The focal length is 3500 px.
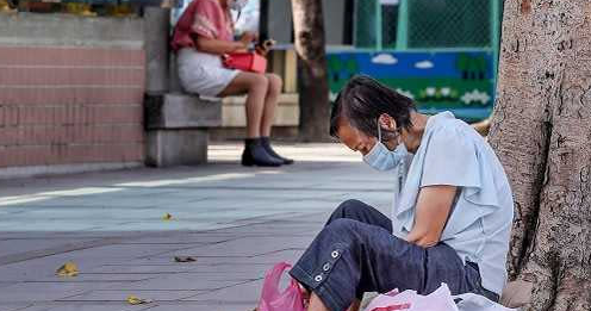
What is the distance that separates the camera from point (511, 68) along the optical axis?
1278 cm

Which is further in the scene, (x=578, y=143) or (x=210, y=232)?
(x=210, y=232)

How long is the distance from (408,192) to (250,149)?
59.9 ft

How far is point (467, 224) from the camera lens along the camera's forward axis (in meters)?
11.3

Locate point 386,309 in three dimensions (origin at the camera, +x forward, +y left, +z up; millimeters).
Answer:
(10645, -278, -468)

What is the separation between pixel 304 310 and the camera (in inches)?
433

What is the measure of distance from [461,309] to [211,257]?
6729mm

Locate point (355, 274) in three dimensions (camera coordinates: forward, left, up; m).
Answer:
(10.83, -0.19, -0.37)

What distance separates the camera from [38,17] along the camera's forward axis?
27345 mm

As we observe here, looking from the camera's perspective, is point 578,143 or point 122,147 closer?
point 578,143

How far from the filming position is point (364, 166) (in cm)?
3029

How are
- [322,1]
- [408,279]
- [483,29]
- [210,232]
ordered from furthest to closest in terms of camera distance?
[483,29]
[322,1]
[210,232]
[408,279]

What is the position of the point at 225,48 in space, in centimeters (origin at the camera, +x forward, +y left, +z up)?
(2859, 57, 88)

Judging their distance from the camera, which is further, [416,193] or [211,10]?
[211,10]

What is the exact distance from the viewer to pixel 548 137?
12.7 meters

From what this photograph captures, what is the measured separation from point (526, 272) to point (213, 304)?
209 cm

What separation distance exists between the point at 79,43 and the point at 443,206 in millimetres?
17088

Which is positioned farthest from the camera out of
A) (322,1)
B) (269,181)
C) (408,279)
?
(322,1)

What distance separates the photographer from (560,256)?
12612 mm

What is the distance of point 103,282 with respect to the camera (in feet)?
52.1

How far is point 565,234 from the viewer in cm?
1262

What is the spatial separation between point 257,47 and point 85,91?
6.34 ft

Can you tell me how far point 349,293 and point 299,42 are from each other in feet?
85.6
